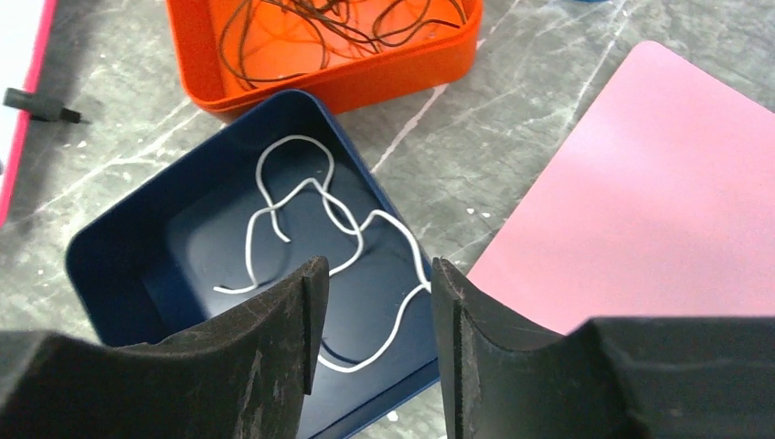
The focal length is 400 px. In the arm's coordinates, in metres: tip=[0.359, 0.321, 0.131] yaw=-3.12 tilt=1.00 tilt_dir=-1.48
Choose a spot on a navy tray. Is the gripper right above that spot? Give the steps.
Navy tray: at (160, 251)
Spot straight below the gripper: (406, 267)
Gap right in the picture ≈ -0.180 m
Gap up in the picture ≈ 0.011 m
Picture right, in the arm's axes = (cos(yaw), sin(yaw)) = (cos(-3.12), sin(-3.12)) = (-1.000, -0.022)
Picture up, in the arm's axes = (-sin(yaw), cos(yaw)) = (0.022, -1.000)
Move = gap right · picture right + gap up · picture up = -0.180 · (-1.000, -0.022) + 0.011 · (0.022, -1.000) = (0.180, -0.007) m
Goal = tip + move = (0.359, 0.321) + (0.180, -0.007) = (0.539, 0.314) m
Length of the move = √(0.180² + (-0.007)²) = 0.180 m
Lined up (within 0.02 m)? 0.180 ≥ 0.02, so no
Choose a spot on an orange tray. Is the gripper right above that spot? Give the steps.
Orange tray: at (362, 80)
Spot straight below the gripper: (406, 267)
Gap right in the picture ≈ -0.024 m
Gap up in the picture ≈ 0.114 m
Picture right, in the arm's axes = (cos(yaw), sin(yaw)) = (cos(-3.12), sin(-3.12)) = (-1.000, -0.022)
Picture up, in the arm's axes = (-sin(yaw), cos(yaw)) = (0.022, -1.000)
Move = gap right · picture right + gap up · picture up = -0.024 · (-1.000, -0.022) + 0.114 · (0.022, -1.000) = (0.027, -0.113) m
Goal = tip + move = (0.359, 0.321) + (0.027, -0.113) = (0.386, 0.208) m
Length of the move = √(0.027² + (-0.113)²) = 0.116 m
Lined up (within 0.02 m)? 0.116 ≥ 0.02, so no
